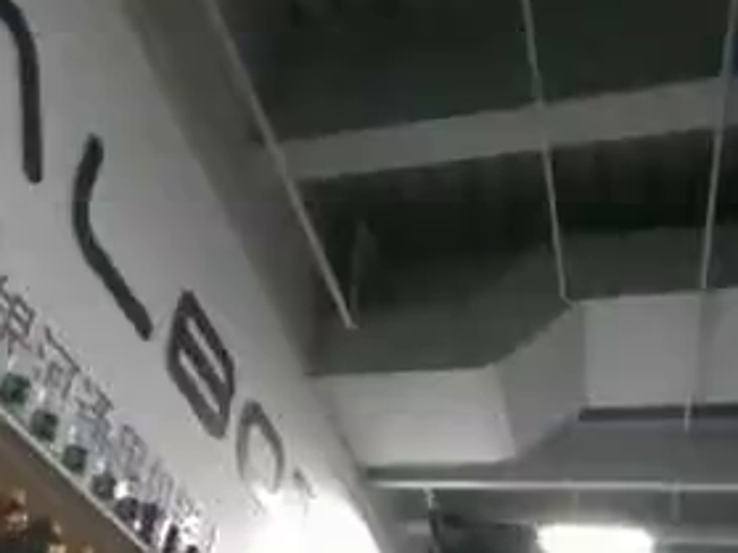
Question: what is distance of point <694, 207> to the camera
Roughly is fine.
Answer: about 97 cm

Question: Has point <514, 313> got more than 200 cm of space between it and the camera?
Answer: no

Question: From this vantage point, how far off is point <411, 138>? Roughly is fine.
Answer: about 74 cm

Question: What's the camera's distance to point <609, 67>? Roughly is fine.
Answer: about 73 cm

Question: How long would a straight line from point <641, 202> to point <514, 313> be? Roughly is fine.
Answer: about 19 cm

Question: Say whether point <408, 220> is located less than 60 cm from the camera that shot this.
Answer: no

